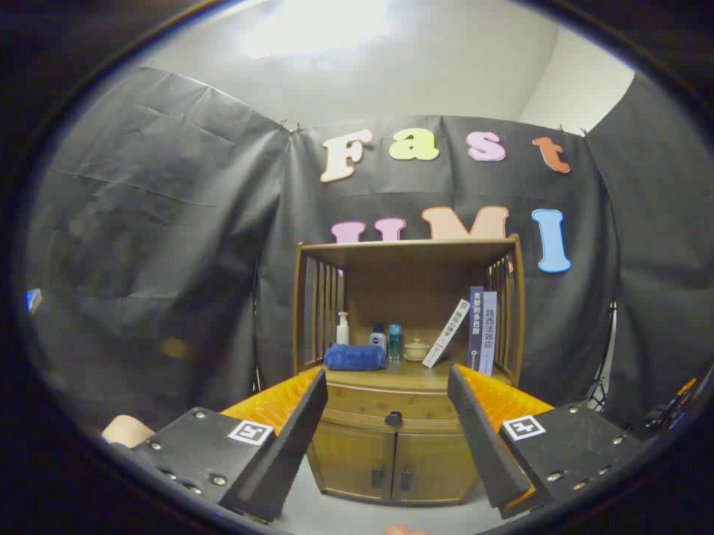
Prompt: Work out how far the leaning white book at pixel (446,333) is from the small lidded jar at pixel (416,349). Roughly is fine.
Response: 13 centimetres

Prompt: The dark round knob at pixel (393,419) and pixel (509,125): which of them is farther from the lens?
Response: pixel (509,125)

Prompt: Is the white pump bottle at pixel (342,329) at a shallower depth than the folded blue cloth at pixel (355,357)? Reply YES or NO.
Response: NO

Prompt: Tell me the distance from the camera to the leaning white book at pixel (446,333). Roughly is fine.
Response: 63 centimetres

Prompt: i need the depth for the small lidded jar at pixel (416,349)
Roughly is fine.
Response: 71 centimetres

